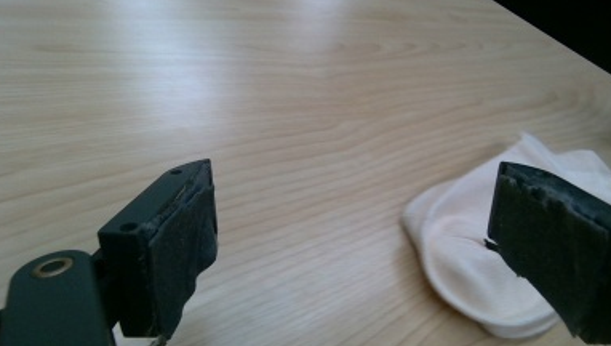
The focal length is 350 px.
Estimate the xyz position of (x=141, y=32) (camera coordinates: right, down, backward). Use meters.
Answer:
(-0.108, -0.093, -0.233)

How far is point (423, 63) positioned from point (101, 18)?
0.26m

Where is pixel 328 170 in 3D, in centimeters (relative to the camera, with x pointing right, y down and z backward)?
(1.3, -0.1, -19.0)

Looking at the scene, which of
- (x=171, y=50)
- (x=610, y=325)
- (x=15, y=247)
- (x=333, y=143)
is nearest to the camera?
(x=610, y=325)

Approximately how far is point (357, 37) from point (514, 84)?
174 millimetres

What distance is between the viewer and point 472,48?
39.0 centimetres

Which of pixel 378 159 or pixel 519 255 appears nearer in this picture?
pixel 519 255

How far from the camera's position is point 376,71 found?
28.6cm

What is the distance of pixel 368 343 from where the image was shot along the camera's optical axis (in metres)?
0.13

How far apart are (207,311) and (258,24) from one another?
9.23 inches

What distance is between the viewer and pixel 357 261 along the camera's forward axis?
0.507 ft

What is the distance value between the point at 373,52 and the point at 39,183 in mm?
262

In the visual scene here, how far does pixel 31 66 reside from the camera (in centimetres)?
18.5

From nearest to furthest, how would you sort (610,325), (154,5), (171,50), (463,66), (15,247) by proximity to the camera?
1. (610,325)
2. (15,247)
3. (171,50)
4. (154,5)
5. (463,66)

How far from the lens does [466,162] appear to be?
230mm

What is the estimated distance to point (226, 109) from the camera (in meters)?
0.20

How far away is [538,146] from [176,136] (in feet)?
0.80

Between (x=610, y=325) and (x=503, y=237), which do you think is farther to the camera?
(x=503, y=237)

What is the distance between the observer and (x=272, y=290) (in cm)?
13.6

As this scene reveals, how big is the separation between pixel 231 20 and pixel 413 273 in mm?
233

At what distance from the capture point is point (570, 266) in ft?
0.23

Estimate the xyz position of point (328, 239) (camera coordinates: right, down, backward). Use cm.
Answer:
(1.1, 3.0, -15.9)

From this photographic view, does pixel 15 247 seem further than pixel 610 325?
Yes
